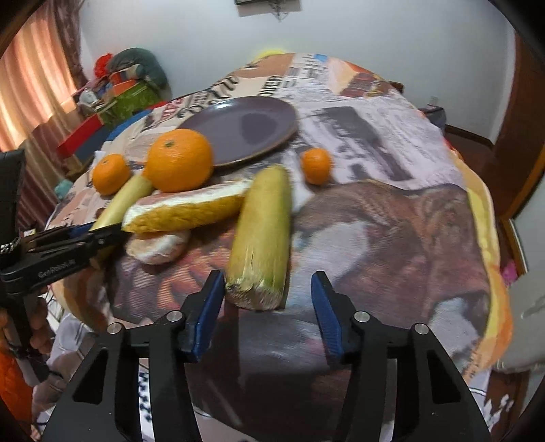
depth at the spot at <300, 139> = 10 in.
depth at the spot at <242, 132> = 11 in.
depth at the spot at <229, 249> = 6 in.
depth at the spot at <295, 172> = 8 in.
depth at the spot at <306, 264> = 6 in.
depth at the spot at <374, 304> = 5 in.
